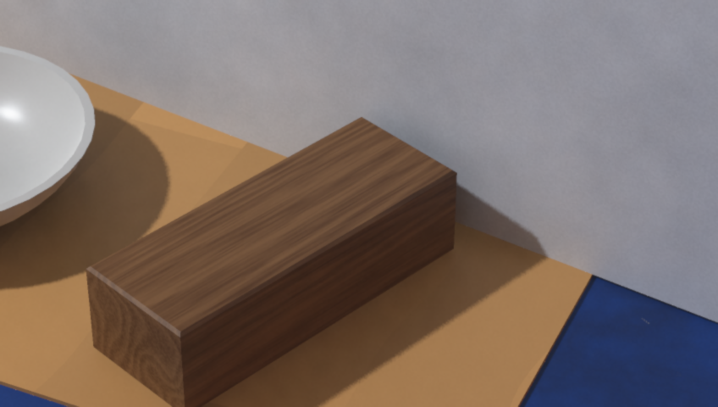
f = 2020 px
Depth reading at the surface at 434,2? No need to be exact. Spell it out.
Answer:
Fifty-seven centimetres
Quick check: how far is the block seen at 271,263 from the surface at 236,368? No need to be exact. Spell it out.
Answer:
Three centimetres
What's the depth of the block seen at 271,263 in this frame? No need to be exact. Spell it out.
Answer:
Fifty-five centimetres
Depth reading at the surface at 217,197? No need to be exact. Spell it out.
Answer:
Fifty-seven centimetres
